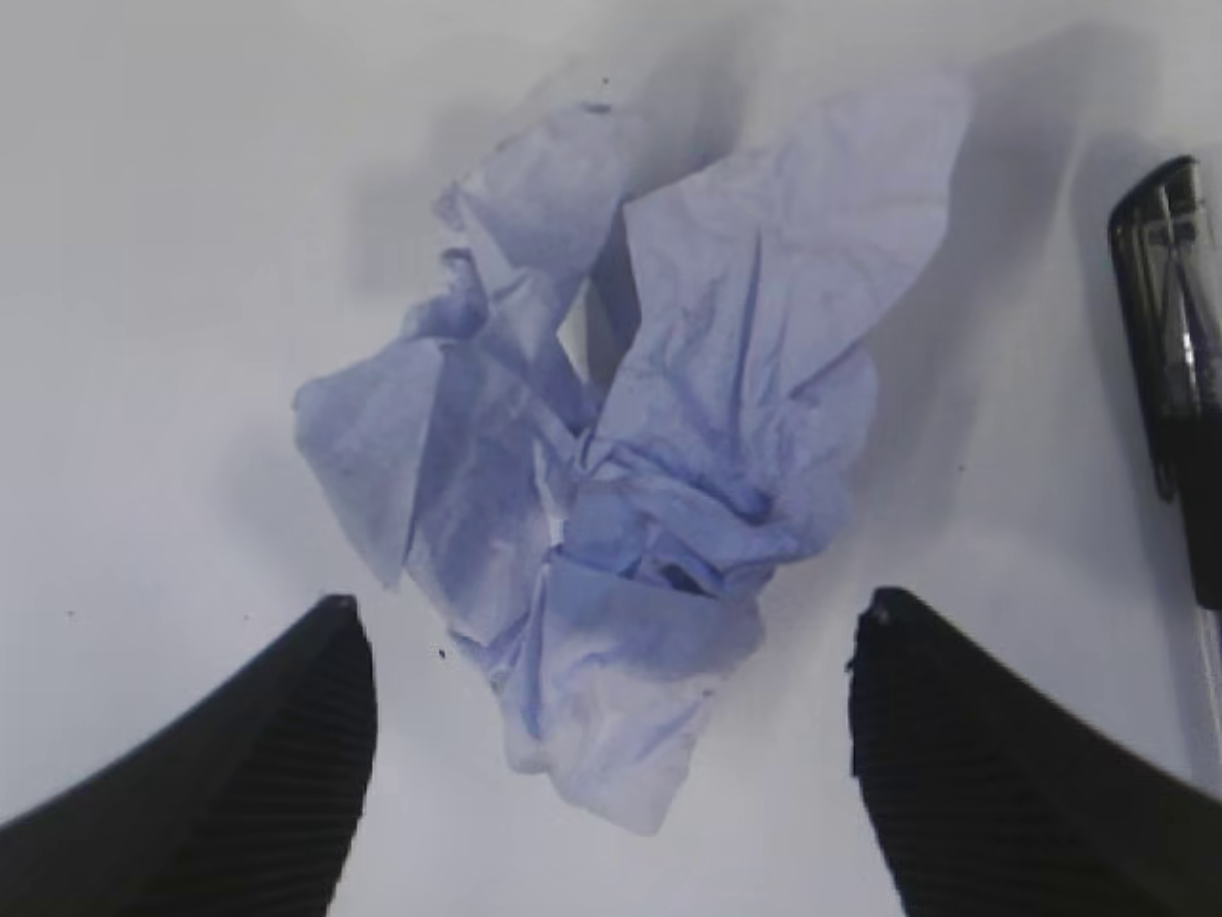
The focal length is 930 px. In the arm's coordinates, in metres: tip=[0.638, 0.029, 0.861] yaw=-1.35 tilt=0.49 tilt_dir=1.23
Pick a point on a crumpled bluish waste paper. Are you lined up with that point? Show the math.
Crumpled bluish waste paper: at (632, 480)
Spot straight below the gripper: (643, 586)
Error right in the image ~ -0.004 m
Error up in the image ~ 0.015 m
Image right, in the arm's axes = (cos(yaw), sin(yaw)) = (cos(-1.35), sin(-1.35)) = (0.219, -0.976)
Image up, in the arm's axes = (-sin(yaw), cos(yaw)) = (0.976, 0.219)
Move = error right * image right + error up * image up = -0.004 * (0.219, -0.976) + 0.015 * (0.976, 0.219) = (0.014, 0.007) m
Target = tip + move = (0.638, 0.029) + (0.014, 0.007) = (0.652, 0.036) m
Length of the move = sqrt(0.014**2 + 0.007**2) = 0.016 m
Lined up (within 0.02 m)? 0.016 < 0.02, so yes
